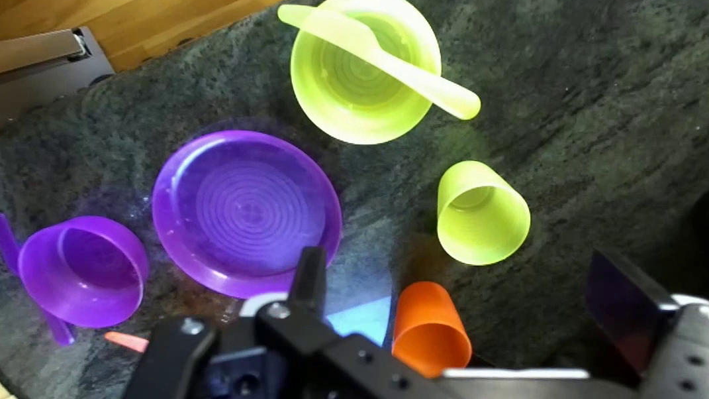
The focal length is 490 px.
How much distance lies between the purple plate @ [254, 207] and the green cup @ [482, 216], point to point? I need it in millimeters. About 227 millimeters
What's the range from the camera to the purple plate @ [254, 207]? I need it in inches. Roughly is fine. About 19 inches
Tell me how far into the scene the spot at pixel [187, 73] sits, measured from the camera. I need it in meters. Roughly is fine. About 0.44 meters
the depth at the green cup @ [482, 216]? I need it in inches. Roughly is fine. About 18 inches
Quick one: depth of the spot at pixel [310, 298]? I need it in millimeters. About 125 millimeters
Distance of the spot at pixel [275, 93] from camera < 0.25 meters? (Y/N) N
